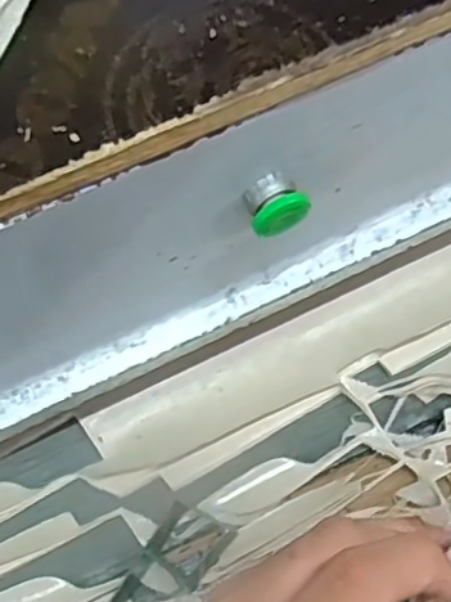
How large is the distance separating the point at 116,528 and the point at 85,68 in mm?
366

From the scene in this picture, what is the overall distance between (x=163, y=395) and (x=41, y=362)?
0.12 metres

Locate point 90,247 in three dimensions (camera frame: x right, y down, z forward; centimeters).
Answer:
(-12.1, -4.4, 67.1)

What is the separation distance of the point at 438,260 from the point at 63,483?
1.288 ft

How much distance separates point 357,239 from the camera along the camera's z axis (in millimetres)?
585

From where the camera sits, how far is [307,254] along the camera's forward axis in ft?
1.90

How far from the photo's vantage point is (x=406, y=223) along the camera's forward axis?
0.59m

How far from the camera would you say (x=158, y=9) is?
0.40 meters

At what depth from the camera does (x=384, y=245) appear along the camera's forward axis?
58.4 centimetres

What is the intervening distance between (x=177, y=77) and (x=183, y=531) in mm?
369

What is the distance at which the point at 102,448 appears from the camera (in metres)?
0.61

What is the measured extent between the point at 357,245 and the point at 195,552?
288mm

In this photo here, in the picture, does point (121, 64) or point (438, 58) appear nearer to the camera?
point (121, 64)

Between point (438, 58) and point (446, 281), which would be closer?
point (446, 281)

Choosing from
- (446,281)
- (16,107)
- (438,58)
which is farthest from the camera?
(438,58)

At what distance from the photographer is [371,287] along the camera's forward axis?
26.48 inches

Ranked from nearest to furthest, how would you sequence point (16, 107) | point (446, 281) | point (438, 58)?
point (16, 107)
point (446, 281)
point (438, 58)

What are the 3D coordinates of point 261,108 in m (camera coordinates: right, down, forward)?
(0.019, -0.095, 0.386)

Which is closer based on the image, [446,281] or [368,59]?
[368,59]

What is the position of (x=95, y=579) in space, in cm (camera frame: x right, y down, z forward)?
(-10.9, 23.4, 57.7)

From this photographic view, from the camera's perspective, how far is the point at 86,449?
0.62 meters

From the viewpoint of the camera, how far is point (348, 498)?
0.58m

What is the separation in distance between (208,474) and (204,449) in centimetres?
2.1
